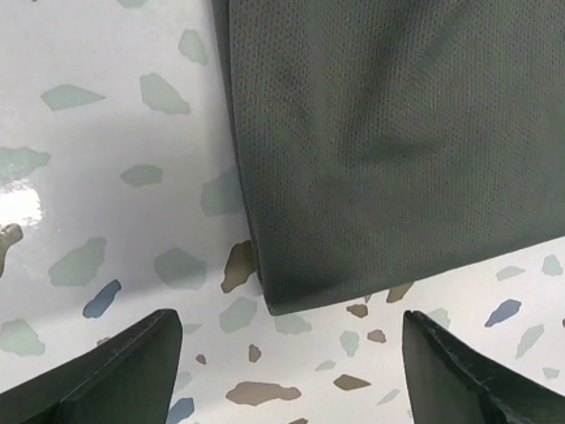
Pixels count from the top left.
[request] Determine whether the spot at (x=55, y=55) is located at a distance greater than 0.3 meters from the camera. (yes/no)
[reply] no
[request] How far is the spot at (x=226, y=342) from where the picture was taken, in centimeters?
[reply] 18.8
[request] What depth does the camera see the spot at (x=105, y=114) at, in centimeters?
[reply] 14.7
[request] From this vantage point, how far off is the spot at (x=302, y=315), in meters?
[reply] 0.193
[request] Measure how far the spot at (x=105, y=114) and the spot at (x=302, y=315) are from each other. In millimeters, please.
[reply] 99
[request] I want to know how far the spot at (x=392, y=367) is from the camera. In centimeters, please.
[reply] 21.8
